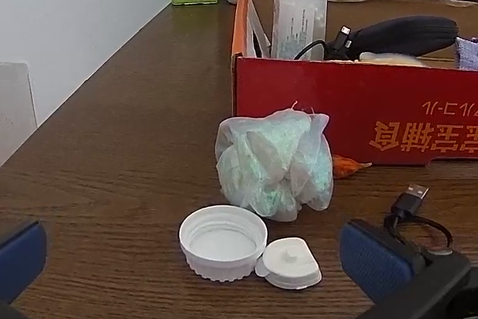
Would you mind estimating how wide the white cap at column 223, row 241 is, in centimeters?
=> around 4.0 cm
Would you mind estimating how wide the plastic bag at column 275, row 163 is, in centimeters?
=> around 5.7 cm
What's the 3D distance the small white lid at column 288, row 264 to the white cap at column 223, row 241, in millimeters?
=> around 33 mm
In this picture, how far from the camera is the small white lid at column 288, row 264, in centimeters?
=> around 20.4 cm
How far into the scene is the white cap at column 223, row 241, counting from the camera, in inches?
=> around 8.3 in
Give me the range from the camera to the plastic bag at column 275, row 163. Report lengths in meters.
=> around 0.213 m
